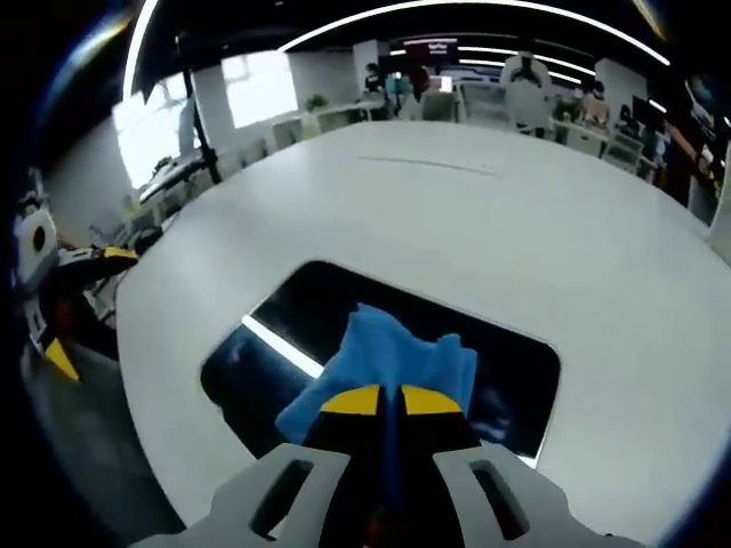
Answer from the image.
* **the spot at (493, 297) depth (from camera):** 17.4 cm
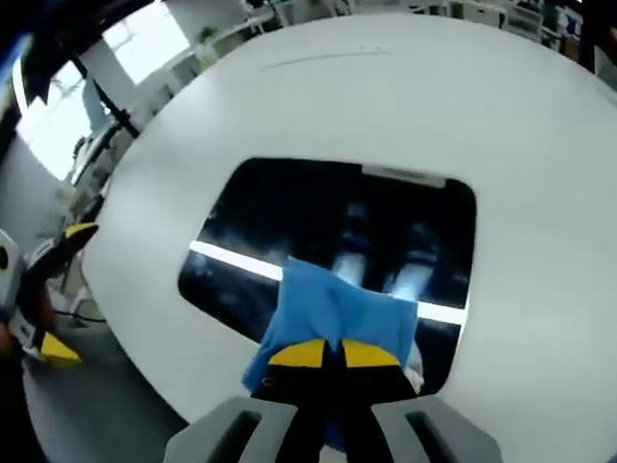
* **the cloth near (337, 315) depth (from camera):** 11.4 cm
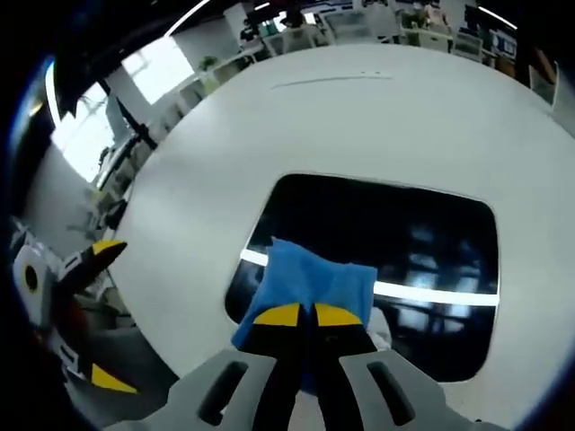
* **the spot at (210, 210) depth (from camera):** 22.2 cm
